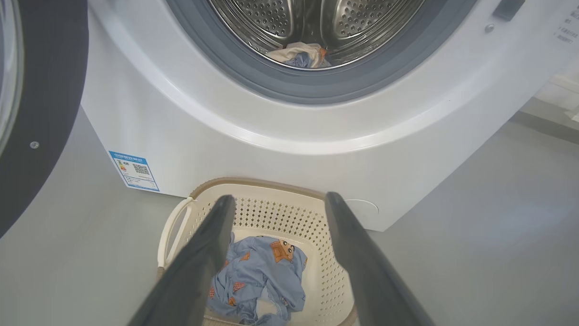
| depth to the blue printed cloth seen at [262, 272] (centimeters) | 39.3 |
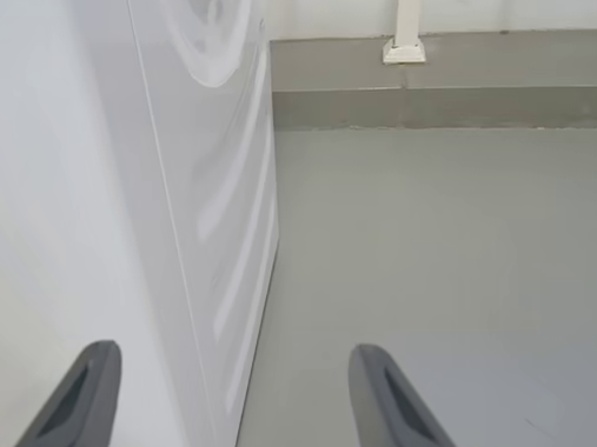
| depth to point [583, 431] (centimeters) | 50.9 |
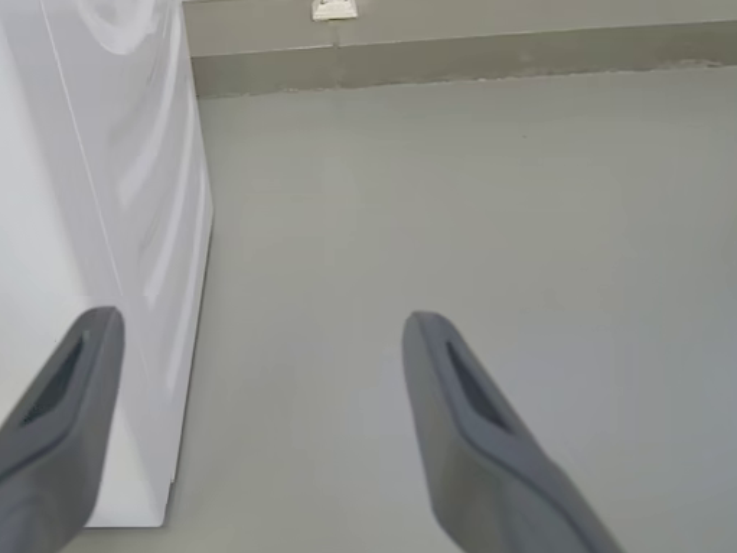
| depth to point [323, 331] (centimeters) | 67.2 |
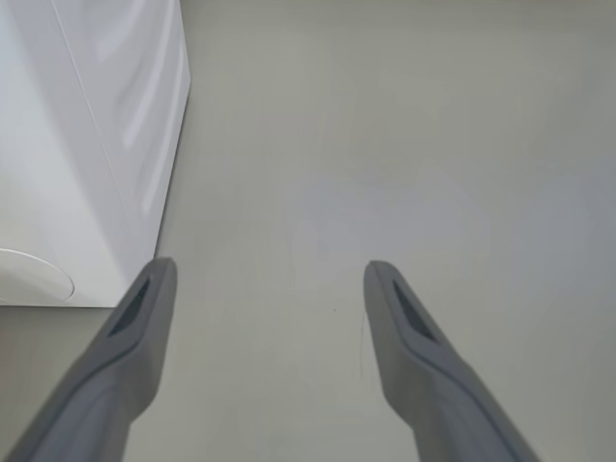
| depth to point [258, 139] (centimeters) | 63.7 |
